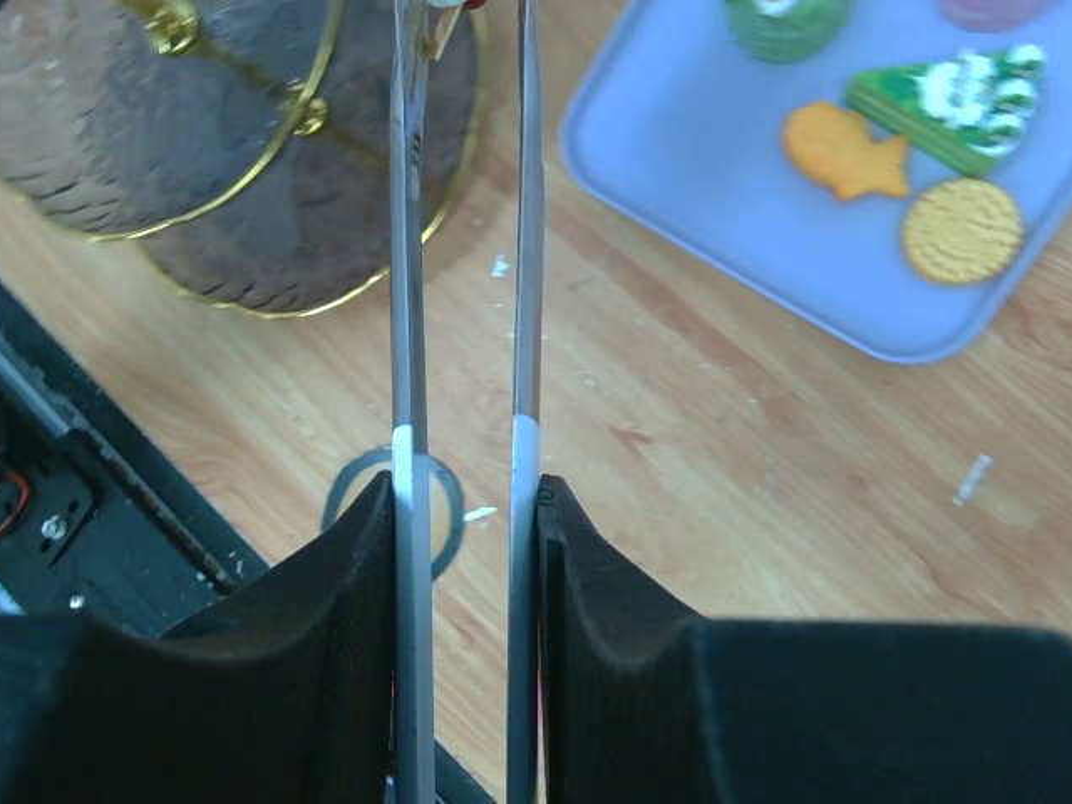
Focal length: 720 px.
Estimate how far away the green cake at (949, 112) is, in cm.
31.9
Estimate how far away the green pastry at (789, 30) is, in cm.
33.3
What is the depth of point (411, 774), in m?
0.11
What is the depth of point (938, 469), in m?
0.34
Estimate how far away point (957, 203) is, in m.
0.32
